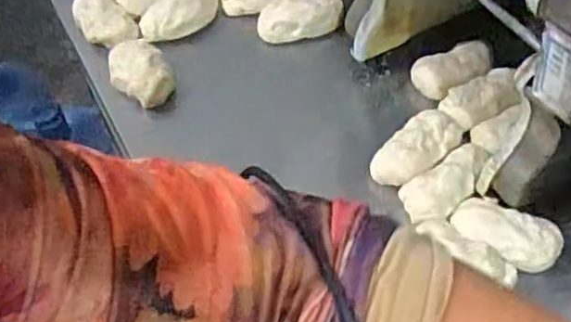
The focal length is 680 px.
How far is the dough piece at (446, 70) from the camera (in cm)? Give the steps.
Edge pixels: (414, 88), (487, 44)
Actual span: about 9.2 cm
Span in pixels = sqrt((487 - 414)^2 + (88 - 44)^2) = 85 px
Depth = focal length * actual span / span in pixels = 680 * 9.2 / 85 = 73.6 cm
